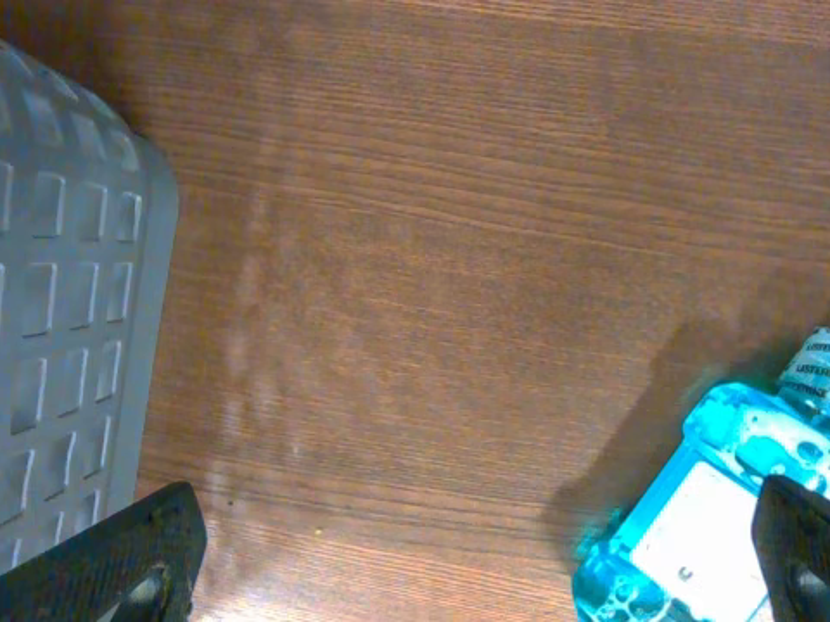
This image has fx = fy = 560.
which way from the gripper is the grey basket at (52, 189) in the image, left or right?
Left
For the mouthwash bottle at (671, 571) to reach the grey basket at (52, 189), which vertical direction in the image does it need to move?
Up
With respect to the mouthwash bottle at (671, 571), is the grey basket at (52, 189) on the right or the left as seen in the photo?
Left
